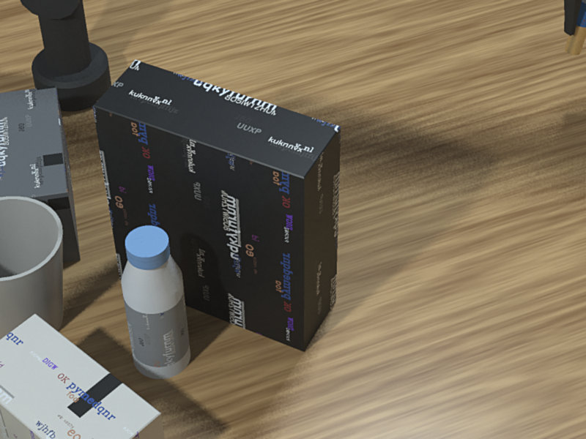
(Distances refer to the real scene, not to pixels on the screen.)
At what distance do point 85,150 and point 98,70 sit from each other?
78 millimetres

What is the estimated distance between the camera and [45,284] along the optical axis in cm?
92.6

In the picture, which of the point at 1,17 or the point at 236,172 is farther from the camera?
the point at 1,17

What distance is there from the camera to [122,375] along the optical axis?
95.7 cm

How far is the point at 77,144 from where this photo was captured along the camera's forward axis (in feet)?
3.73

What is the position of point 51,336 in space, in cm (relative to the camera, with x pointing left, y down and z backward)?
(16.8, 8.2, -88.3)

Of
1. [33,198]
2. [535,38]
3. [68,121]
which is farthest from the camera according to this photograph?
[535,38]

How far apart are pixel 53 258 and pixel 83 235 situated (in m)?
0.14

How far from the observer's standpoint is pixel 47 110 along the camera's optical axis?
1046mm

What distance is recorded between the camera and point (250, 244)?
0.91m

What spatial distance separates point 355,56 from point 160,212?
0.36 metres

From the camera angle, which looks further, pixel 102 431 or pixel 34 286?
pixel 34 286

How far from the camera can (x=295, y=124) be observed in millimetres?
872

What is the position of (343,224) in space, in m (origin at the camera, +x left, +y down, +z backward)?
(-0.042, 0.005, -1.064)

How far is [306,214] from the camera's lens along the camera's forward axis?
0.86 metres

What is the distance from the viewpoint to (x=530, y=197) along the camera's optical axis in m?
1.09

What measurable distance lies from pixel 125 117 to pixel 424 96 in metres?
0.38

